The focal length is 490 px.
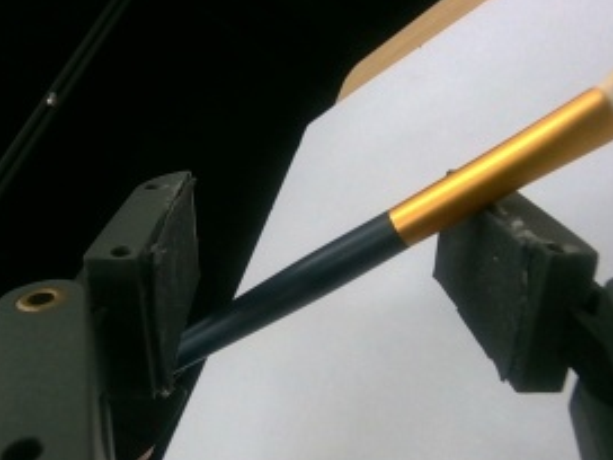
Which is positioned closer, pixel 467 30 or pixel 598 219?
pixel 598 219

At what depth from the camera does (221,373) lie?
17.72 inches

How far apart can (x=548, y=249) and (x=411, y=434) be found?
0.188 m

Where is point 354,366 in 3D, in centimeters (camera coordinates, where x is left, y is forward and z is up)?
(-2.9, 29.7, -8.2)

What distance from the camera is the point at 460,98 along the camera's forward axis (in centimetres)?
34.6

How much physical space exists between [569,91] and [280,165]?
3.690ft

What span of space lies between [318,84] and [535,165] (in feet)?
4.715

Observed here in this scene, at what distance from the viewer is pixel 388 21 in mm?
1392

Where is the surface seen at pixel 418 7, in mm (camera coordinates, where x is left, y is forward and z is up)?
(-306, 1352, 612)

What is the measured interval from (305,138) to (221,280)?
704mm

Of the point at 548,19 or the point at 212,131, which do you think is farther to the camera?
the point at 212,131

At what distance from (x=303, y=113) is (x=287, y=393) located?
1.171 metres

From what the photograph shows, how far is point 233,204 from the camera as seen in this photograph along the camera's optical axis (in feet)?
4.142

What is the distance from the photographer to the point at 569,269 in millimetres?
73

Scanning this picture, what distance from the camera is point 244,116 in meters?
1.325

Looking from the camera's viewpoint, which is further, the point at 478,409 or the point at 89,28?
the point at 89,28

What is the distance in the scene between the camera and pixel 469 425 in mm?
211

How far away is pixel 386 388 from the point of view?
0.865 ft

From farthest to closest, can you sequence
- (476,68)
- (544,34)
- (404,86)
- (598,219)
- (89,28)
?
(89,28) → (404,86) → (476,68) → (544,34) → (598,219)

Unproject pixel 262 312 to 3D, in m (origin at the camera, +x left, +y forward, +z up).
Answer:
(0.010, 0.111, -0.019)

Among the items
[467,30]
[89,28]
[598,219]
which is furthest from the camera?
[89,28]

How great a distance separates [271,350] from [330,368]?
0.089 metres

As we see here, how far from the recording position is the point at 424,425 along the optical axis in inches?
9.11
